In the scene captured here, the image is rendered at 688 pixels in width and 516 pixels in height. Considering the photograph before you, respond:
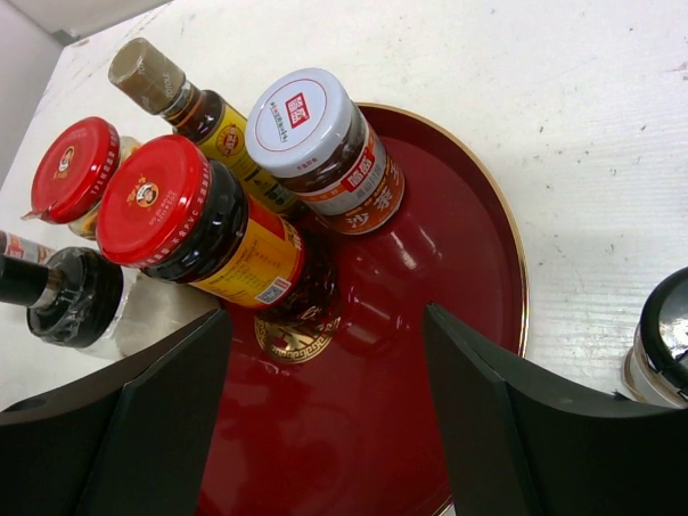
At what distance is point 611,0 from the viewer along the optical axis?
0.928ft

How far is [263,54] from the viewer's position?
1.424 ft

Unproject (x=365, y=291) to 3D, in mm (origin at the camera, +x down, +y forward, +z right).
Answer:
(21, 290, 14)

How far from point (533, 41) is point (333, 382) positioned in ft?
0.855

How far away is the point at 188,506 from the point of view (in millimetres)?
108

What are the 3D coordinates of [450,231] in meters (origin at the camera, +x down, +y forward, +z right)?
(-0.016, 0.277, 0.066)

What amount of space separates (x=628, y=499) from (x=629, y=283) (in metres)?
0.210

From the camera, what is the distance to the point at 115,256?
0.649 ft

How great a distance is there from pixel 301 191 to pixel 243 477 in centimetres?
18.5

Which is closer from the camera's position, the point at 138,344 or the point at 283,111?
the point at 283,111

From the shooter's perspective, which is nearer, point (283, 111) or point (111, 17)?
point (283, 111)

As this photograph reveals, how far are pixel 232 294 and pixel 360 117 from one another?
0.118 metres

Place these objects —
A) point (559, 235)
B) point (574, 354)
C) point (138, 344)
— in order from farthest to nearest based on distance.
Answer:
point (138, 344), point (559, 235), point (574, 354)

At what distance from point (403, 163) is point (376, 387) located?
0.494 feet

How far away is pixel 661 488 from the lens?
0.043 metres

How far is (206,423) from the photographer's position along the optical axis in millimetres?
121

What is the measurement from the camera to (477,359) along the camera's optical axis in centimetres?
9.6

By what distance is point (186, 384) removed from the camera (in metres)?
0.107

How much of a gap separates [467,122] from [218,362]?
24.0cm

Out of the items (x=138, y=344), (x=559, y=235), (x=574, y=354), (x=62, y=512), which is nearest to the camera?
(x=62, y=512)

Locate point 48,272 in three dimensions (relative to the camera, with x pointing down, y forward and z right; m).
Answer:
(0.008, 0.242, -0.162)

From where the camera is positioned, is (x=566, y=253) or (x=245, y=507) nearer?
(x=566, y=253)

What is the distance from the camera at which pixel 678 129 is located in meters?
0.239
